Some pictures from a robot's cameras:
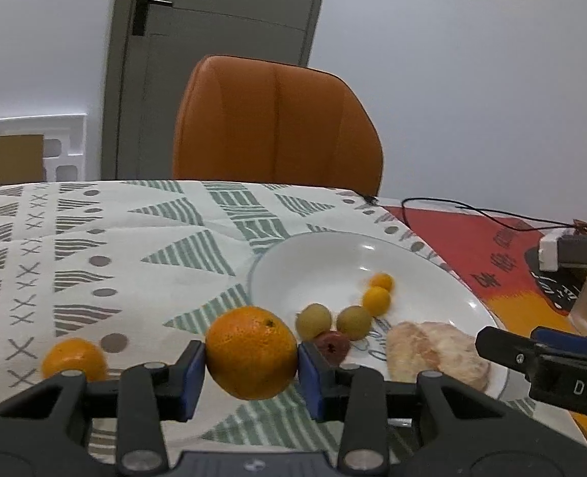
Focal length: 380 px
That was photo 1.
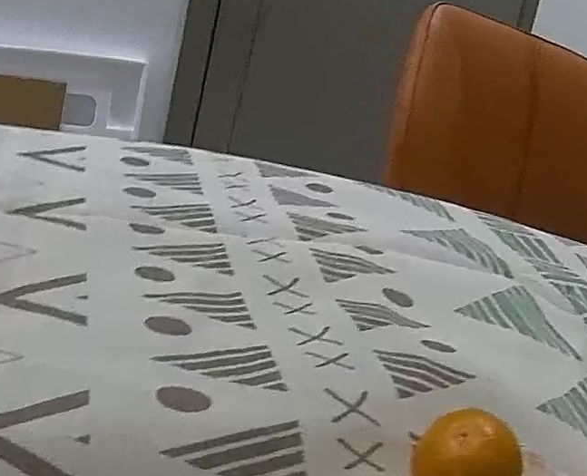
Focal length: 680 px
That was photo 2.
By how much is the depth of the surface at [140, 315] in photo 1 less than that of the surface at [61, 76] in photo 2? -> 127.9 cm.
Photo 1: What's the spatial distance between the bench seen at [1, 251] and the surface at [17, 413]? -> 27.4 cm.
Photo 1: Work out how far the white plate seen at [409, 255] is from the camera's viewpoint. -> 34.7 cm.
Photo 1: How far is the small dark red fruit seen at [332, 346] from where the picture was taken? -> 23.9 cm.
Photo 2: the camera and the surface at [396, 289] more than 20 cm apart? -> Yes.
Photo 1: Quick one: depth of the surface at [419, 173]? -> 112.4 cm.
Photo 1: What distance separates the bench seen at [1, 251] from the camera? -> 25.9 cm.
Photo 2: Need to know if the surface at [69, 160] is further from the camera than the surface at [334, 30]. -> No.
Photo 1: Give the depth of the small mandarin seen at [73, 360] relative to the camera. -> 16.5 cm.
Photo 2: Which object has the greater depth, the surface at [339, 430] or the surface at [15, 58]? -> The surface at [15, 58].
